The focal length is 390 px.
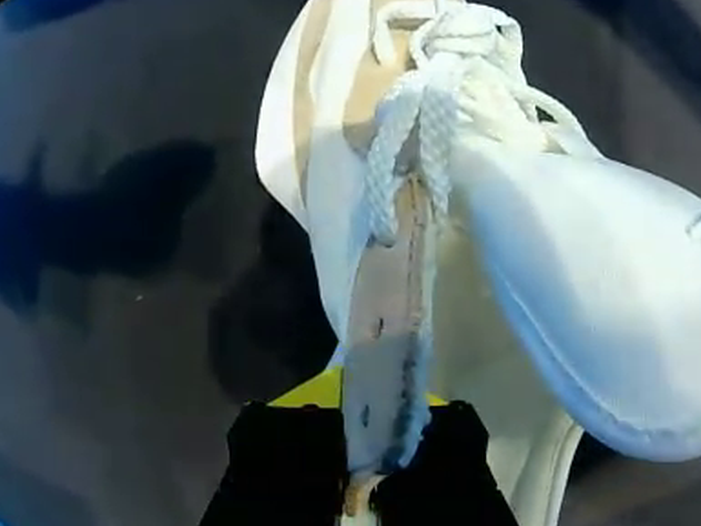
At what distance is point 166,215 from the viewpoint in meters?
0.219

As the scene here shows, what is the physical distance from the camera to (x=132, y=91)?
0.218m

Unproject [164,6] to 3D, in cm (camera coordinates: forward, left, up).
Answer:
(21.5, 14.2, 18.6)

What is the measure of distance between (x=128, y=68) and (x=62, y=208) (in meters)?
0.113

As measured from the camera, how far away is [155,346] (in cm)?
22.3

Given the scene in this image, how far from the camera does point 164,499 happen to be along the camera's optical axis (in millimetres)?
228

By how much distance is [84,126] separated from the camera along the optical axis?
22.1 cm

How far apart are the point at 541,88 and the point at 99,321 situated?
334 millimetres

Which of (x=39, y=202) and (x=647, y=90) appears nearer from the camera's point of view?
(x=647, y=90)

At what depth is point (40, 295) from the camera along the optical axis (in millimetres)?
227

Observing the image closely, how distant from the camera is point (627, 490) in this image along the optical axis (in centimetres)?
21.1

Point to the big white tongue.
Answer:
(638, 301)

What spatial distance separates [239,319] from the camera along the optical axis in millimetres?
219

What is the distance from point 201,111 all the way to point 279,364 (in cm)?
16.2

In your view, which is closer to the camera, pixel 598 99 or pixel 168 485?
pixel 598 99

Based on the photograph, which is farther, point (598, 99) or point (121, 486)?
point (121, 486)

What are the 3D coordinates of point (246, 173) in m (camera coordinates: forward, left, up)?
(0.216, 0.061, 0.051)
